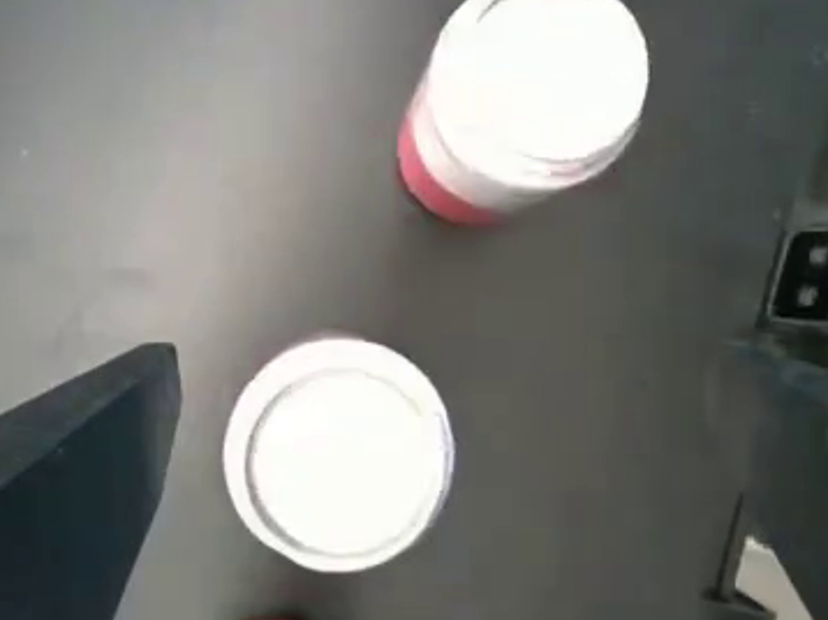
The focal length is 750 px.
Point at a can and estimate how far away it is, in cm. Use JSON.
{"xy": [533, 89], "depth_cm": 21.5}
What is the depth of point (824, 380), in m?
0.09
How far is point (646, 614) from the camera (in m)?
0.33
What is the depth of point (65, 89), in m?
0.32
